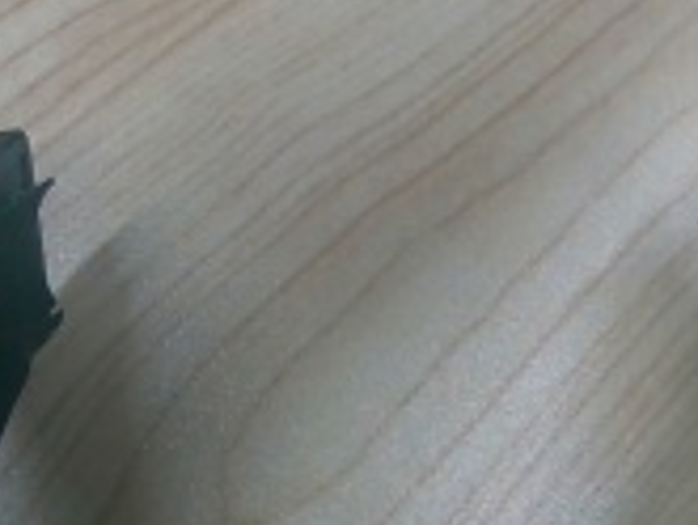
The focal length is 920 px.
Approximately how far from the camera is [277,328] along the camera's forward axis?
10.3 centimetres

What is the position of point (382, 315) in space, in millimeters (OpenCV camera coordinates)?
(4, 6, 104)

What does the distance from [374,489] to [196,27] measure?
0.061 metres

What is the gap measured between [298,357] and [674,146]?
5.3 centimetres

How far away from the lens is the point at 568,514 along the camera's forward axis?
97 mm

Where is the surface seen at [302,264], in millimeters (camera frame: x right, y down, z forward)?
(-5, 0, 106)

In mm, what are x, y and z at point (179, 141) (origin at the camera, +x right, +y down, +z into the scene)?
(-21, -15, 111)

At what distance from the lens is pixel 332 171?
0.110 meters

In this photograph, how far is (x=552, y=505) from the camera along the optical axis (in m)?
0.097

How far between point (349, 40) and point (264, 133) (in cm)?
1.7

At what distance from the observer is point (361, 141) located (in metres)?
0.111

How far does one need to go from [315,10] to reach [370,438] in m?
0.055

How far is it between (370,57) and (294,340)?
0.125 ft

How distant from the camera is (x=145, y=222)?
0.107 metres

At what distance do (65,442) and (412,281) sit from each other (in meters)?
0.042

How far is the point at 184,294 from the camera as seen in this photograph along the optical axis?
10.4cm

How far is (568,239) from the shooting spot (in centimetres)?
10.8

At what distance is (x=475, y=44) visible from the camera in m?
0.117
